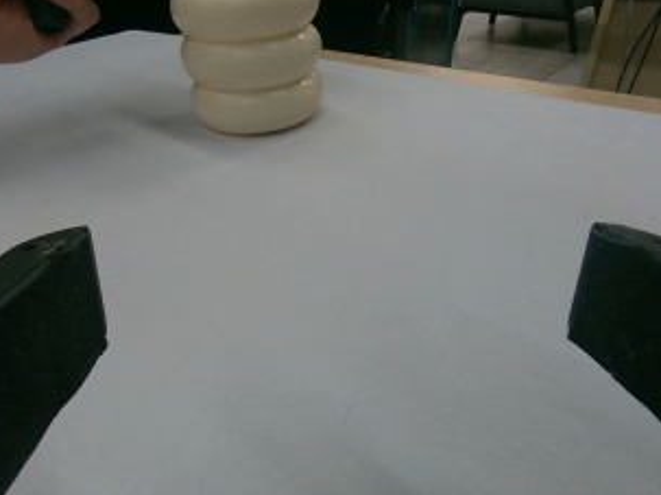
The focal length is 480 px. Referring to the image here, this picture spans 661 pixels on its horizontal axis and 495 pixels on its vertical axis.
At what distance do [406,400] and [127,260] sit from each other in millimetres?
150

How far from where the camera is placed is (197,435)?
151 mm

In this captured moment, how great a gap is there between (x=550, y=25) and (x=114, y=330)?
4.282 meters

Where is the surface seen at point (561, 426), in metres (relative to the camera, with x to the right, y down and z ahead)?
(0.072, 0.056, 0.151)

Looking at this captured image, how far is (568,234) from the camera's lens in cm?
23.5

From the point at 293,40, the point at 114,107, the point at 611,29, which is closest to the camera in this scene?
the point at 293,40

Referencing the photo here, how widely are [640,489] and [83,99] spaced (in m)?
0.485

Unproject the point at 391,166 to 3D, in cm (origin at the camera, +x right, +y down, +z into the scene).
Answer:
(3.8, -5.1, 30.2)

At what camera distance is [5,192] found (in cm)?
28.9

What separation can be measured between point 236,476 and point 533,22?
14.303ft

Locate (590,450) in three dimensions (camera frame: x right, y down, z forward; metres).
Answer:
(0.077, 0.060, 0.144)

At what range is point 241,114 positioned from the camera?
1.096 feet

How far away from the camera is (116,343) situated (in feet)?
0.604

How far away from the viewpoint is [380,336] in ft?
0.603

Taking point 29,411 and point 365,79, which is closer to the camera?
point 29,411

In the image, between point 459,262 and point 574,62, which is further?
point 574,62

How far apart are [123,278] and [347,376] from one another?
0.119 meters

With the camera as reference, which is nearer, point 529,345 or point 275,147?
point 529,345

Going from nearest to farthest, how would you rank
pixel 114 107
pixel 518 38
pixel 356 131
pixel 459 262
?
pixel 459 262
pixel 356 131
pixel 114 107
pixel 518 38

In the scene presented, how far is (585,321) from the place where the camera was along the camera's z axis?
0.091m

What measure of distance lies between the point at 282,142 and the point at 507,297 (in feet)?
0.653

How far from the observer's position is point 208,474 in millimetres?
140

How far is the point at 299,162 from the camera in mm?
310
